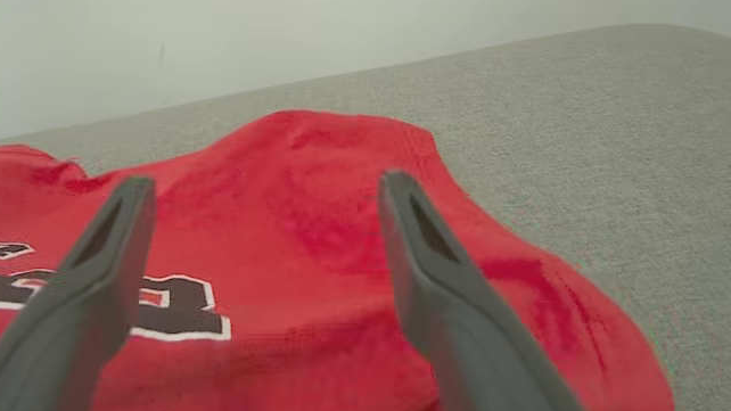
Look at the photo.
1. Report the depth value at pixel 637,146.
around 12.5 inches
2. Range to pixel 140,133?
around 16.0 inches
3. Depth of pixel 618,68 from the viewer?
around 16.1 inches
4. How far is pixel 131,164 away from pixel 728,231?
around 13.1 inches
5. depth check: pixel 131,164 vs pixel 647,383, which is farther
pixel 131,164
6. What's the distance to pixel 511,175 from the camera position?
around 12.0 inches
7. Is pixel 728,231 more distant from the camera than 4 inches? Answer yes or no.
yes
